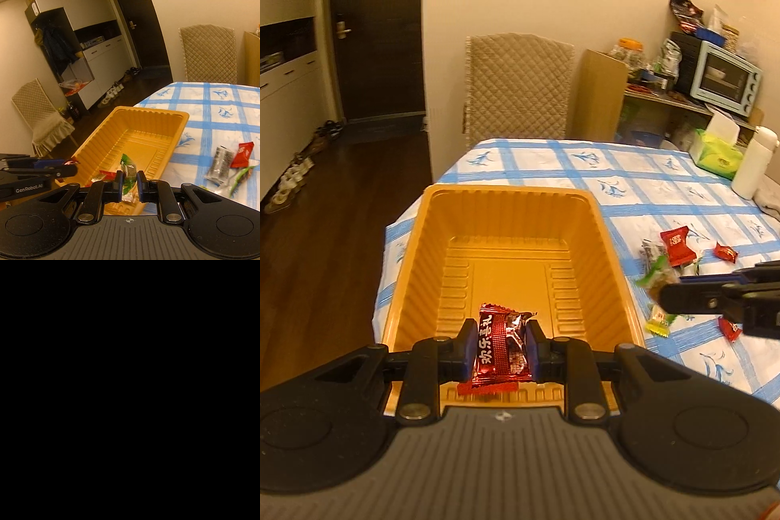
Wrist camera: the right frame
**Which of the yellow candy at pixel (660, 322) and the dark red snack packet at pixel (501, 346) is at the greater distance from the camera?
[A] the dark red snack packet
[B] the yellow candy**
[B] the yellow candy

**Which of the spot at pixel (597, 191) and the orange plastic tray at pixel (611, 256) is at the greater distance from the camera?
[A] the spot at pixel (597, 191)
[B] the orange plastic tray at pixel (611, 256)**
[A] the spot at pixel (597, 191)

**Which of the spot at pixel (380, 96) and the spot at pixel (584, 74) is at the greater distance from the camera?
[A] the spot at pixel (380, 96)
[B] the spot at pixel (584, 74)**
[A] the spot at pixel (380, 96)

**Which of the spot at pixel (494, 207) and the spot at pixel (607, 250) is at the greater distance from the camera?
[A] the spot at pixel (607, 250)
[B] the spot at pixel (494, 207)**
[B] the spot at pixel (494, 207)

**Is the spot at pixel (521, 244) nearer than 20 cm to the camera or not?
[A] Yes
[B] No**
[B] No

